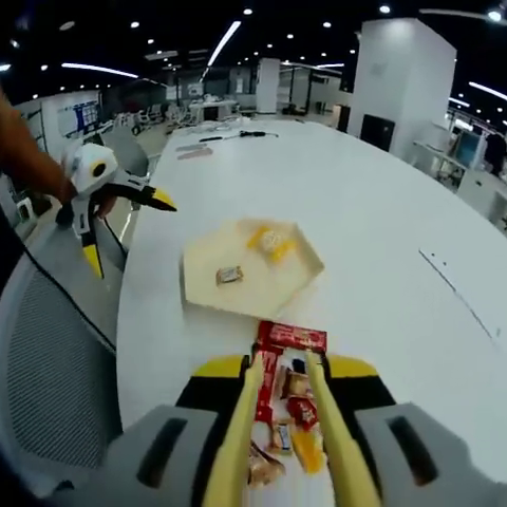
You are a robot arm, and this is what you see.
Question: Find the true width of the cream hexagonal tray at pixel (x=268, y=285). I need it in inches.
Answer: Roughly 8.0 in.

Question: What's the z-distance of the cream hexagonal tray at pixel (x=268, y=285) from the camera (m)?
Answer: About 0.323 m.

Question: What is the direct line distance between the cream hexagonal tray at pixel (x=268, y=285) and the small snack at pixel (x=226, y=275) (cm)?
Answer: My estimate is 6.5 cm.

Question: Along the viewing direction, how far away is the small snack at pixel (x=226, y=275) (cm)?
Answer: About 32.1 cm.

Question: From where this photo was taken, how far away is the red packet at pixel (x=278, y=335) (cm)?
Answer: 25.7 cm, roughly.

